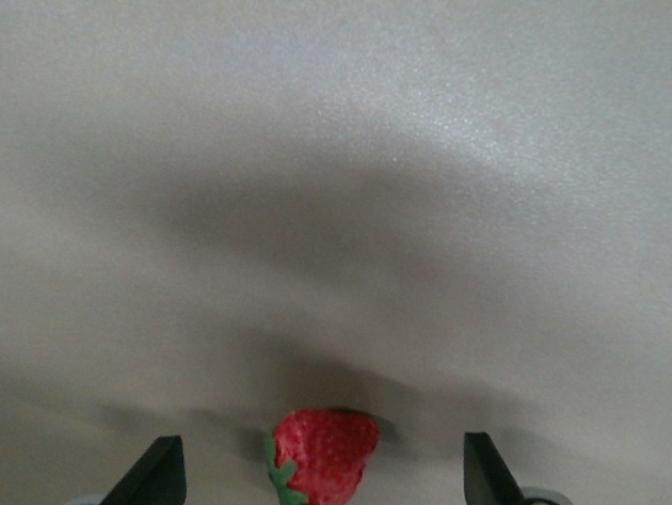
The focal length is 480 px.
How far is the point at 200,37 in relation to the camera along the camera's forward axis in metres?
0.135

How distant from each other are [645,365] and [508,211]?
65mm

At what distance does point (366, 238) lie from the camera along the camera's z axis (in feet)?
0.467

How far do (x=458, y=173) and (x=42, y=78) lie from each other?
0.124m

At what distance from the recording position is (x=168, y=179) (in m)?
0.145

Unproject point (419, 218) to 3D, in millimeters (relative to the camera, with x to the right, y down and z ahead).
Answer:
(24, -10, 139)

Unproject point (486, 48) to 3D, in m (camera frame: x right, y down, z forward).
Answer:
(0.041, -0.055, 0.128)

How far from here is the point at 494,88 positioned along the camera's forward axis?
13.0 centimetres

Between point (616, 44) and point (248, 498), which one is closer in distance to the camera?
point (616, 44)

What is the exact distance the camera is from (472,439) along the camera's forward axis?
0.139 metres

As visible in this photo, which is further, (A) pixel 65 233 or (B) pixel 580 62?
(A) pixel 65 233

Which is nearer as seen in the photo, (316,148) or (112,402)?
(316,148)

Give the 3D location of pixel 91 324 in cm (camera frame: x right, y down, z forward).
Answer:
(-7.9, 2.4, 15.7)

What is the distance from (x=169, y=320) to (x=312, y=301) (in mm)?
47

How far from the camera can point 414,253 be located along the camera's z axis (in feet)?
0.463

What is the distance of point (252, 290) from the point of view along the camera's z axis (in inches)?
5.87

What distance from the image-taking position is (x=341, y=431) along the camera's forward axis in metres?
0.144

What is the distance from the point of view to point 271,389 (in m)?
0.156

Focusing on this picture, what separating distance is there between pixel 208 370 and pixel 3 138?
0.094m

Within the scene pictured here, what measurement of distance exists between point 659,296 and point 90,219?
17.4 cm

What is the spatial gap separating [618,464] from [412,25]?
0.490ft
